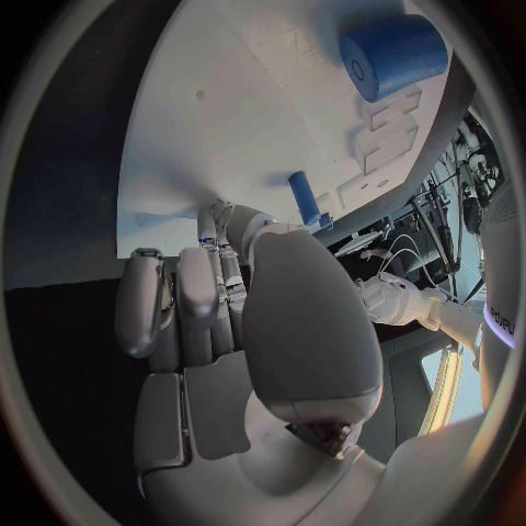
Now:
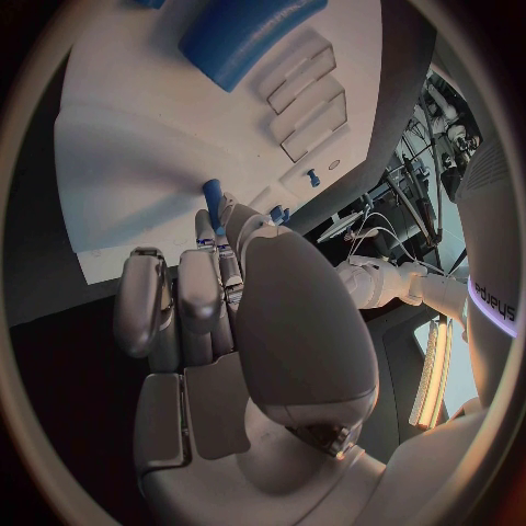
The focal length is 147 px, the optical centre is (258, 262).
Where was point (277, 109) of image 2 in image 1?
[373, 126]
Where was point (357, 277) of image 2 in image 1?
[385, 292]
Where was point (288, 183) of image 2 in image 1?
[344, 193]
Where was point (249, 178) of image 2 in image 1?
[319, 180]
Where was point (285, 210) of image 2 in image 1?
[331, 219]
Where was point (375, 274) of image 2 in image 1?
[401, 293]
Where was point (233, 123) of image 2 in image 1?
[334, 124]
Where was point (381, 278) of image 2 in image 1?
[407, 298]
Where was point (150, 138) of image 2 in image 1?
[265, 103]
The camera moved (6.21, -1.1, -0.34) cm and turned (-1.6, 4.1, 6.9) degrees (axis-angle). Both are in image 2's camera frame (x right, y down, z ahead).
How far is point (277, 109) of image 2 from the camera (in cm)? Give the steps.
In image 1: (373, 126)
Lens distortion: too large to triangulate
Estimated depth ≈ 8.4 cm
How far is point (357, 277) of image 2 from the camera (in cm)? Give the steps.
In image 1: (385, 292)
Lens distortion: too large to triangulate
Estimated depth ≈ 29.1 cm
